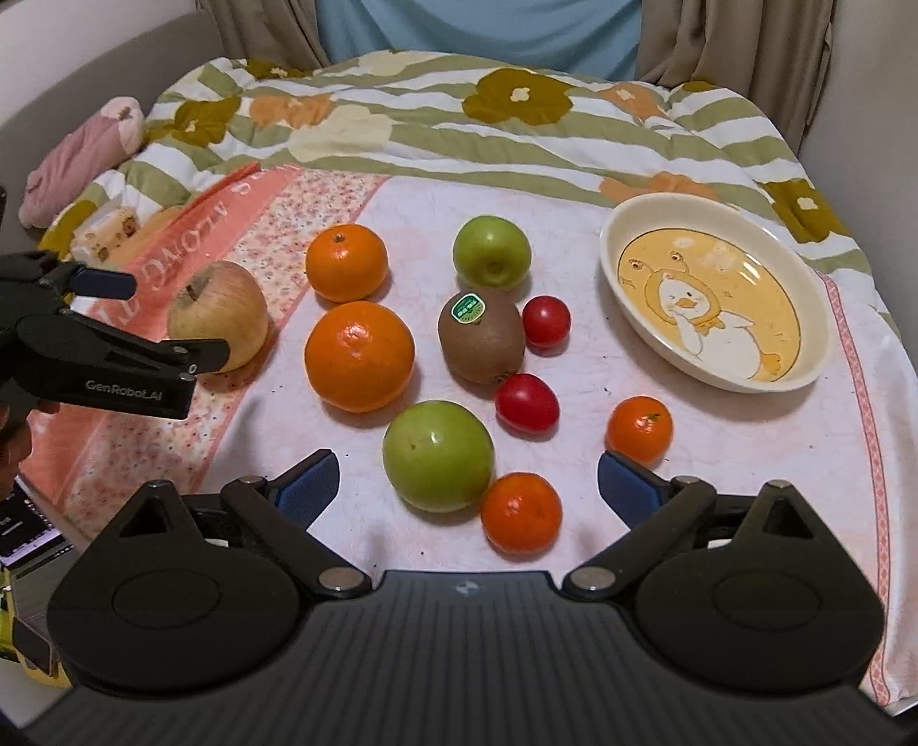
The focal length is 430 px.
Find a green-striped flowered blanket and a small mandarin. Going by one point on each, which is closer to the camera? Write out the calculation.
Green-striped flowered blanket: pixel (517, 132), depth ≈ 79.2 cm
Small mandarin: pixel (521, 512), depth ≈ 18.1 cm
Depths: 18.1 < 79.2
Answer: small mandarin
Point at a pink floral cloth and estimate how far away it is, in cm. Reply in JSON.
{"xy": [718, 459], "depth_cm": 22.0}
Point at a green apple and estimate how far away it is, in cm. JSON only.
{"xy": [439, 455], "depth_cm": 18.5}
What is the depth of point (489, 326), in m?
0.235
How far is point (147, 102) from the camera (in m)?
0.859
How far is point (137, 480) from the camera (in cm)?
21.4
